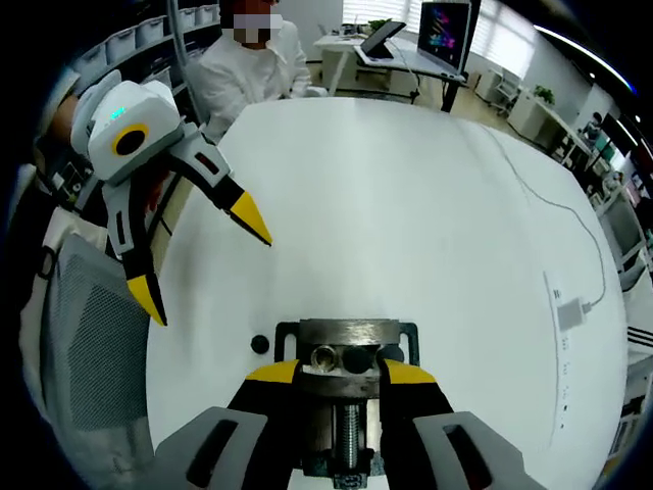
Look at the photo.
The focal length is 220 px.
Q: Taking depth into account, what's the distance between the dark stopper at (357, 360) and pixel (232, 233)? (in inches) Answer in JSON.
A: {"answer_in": 8.3}
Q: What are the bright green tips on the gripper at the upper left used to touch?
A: The tips of that gripper are yellow, not green, and they aren't touching anything on the table.
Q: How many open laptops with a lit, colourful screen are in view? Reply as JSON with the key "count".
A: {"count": 1}
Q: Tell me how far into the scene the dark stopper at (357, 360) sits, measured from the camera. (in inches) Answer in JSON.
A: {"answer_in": 5.1}
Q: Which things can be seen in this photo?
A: In view are a white table, grey and black grippers with yellow tips, a metal vise-like device, a small dark round object, a power strip with a plug and cable, a laptop, a mesh-backed chair, shelves with bins and a person in white.
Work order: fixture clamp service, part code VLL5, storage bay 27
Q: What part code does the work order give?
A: The work order gives the part code VLL5.
